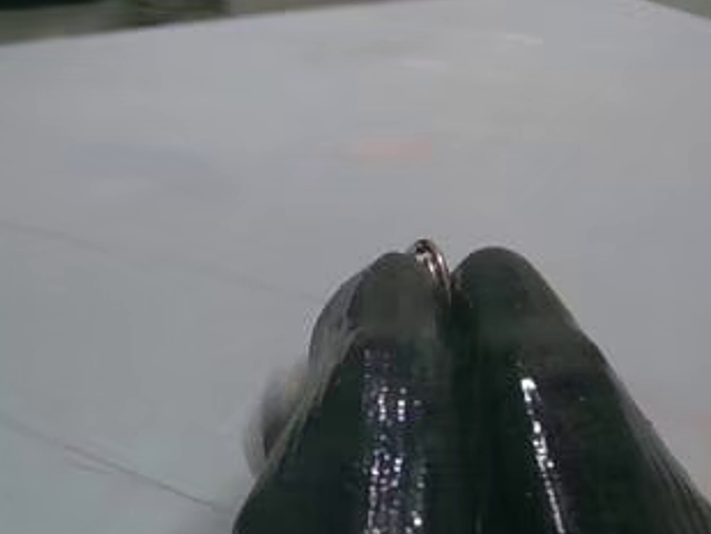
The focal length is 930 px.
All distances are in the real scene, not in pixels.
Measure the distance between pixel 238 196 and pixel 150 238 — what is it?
0.056 metres

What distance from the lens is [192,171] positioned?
47.0cm

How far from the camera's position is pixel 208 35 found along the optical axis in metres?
0.846

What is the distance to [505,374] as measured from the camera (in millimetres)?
71

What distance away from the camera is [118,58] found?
85.0 cm

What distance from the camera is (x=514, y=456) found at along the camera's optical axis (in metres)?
0.066

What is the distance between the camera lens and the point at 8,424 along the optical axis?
0.276m

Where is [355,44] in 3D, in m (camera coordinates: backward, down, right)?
(-0.806, -0.192, 0.000)

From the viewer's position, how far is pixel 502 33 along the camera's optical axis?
2.563ft

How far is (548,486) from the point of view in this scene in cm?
6.4

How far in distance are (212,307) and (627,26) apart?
567 millimetres

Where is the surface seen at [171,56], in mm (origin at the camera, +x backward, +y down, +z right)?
(-841, -190, -167)

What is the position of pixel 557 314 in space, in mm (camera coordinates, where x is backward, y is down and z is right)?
(-83, 4, 18)

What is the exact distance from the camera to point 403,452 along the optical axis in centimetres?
6.6
